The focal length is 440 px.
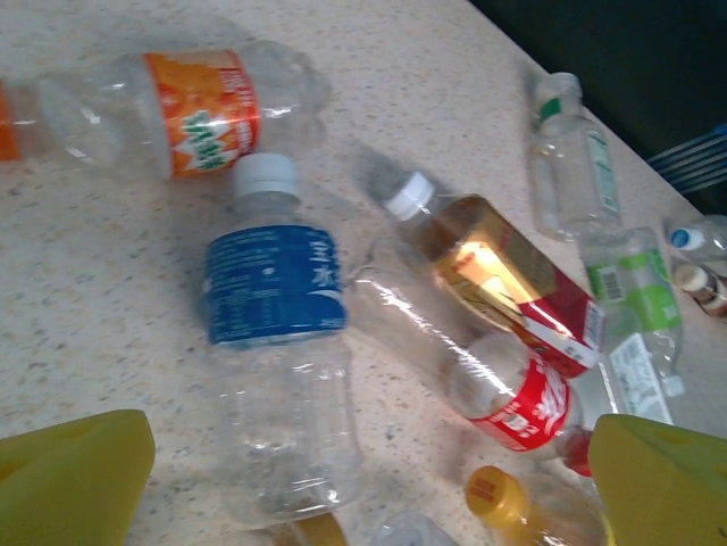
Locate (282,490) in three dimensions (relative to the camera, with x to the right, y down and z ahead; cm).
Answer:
(-3.4, 9.2, 18.5)

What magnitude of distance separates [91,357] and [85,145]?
90mm

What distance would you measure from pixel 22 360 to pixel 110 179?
8.8 cm

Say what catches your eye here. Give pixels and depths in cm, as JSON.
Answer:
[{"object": "blue-labelled bottle", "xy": [276, 341], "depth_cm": 18.5}, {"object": "orange-labelled bottle", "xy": [193, 108], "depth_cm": 18.7}]

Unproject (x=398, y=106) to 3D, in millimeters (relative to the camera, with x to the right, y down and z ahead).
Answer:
(27, -129, 342)

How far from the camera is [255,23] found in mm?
283

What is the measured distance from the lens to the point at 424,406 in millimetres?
287

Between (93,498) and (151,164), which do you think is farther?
(151,164)

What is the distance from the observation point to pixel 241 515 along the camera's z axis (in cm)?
19.9

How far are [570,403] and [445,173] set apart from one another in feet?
0.627

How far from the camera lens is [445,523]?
274 millimetres

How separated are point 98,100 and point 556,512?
326 mm

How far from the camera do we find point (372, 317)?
0.861 ft

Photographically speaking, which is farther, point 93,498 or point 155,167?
point 155,167

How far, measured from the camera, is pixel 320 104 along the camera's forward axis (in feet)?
0.746

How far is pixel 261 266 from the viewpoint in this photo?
7.18 inches

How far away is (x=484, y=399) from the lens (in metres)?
0.258

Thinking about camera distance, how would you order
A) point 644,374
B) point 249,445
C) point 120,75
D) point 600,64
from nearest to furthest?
point 120,75, point 249,445, point 644,374, point 600,64
